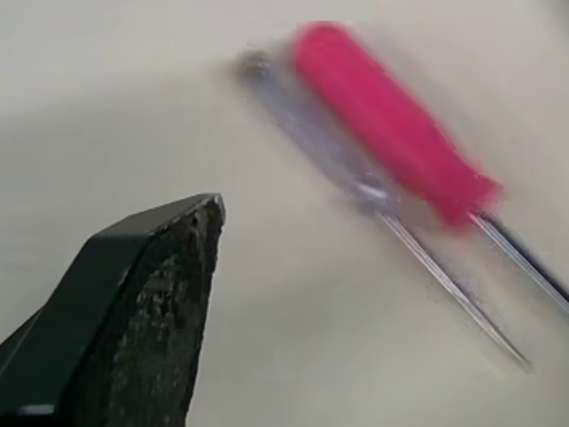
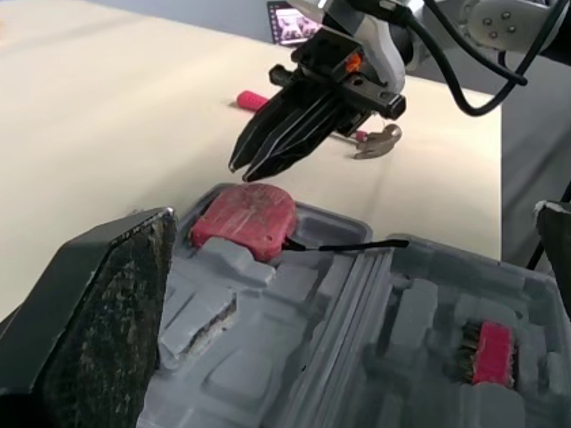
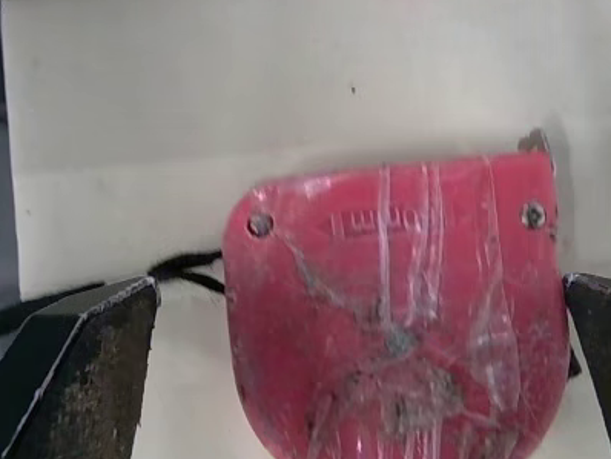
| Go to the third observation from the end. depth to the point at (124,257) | 0.07 meters |
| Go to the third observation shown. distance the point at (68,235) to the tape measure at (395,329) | 0.06 meters |
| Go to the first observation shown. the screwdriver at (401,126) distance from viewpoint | 0.19 meters |
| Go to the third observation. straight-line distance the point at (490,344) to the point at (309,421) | 0.03 meters |
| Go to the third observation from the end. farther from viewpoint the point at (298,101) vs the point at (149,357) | the point at (298,101) |
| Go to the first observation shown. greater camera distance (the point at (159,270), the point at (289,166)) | the point at (289,166) |
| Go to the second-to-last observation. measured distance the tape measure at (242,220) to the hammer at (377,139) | 0.21 meters |
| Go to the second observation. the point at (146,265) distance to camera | 0.09 meters |
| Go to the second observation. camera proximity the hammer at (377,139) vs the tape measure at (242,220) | the tape measure |
